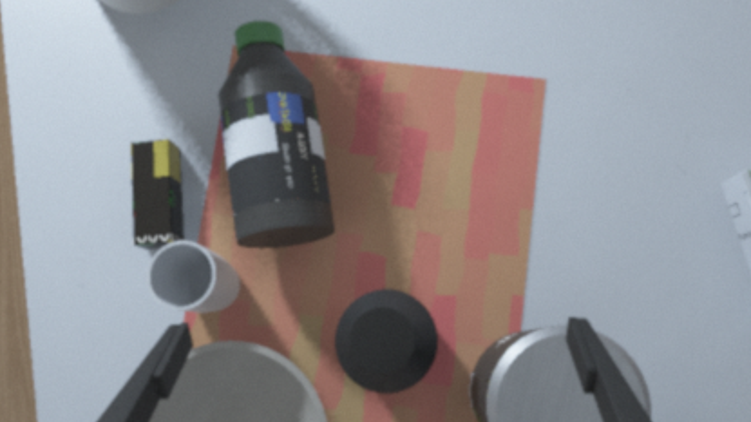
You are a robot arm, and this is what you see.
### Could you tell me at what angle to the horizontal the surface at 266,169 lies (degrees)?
1°

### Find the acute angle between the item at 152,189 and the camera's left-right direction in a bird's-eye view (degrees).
85°

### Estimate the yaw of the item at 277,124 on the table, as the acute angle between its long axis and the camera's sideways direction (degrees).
81°

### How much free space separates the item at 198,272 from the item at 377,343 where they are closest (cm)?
7.5 cm

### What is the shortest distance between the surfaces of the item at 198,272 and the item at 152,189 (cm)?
1.4 cm

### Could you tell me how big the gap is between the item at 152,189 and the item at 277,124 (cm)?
3.9 cm

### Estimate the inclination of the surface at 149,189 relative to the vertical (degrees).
90°

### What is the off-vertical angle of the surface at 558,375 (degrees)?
90°

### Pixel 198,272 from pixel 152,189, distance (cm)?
5.9 cm

